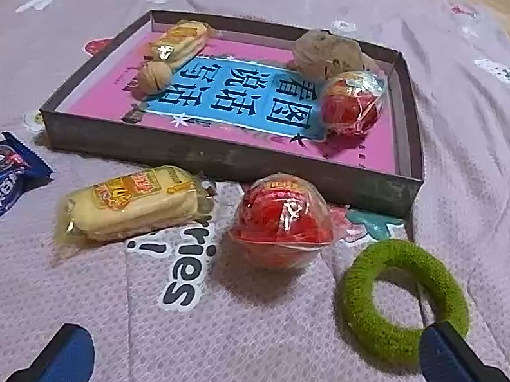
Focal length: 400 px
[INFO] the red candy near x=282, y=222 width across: 4.9 cm.
